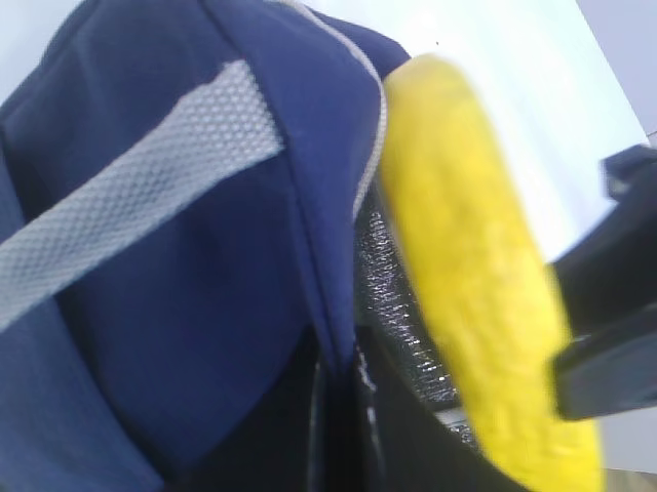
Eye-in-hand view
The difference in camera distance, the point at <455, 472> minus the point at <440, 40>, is -0.462 m.
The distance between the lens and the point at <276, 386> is 0.088 m.
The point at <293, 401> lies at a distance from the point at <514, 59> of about 0.596 m.
